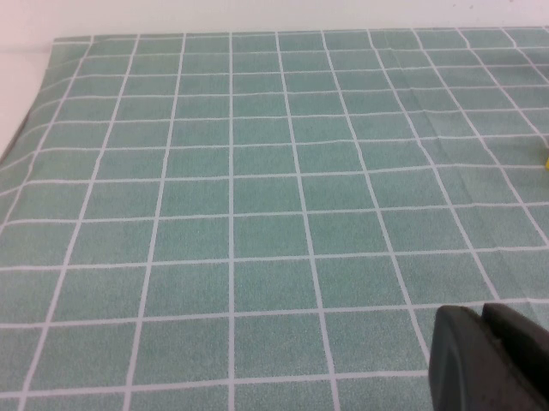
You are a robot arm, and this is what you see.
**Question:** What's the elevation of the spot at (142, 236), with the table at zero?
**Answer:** 0.0 centimetres.

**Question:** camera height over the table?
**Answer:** 22.4 centimetres.

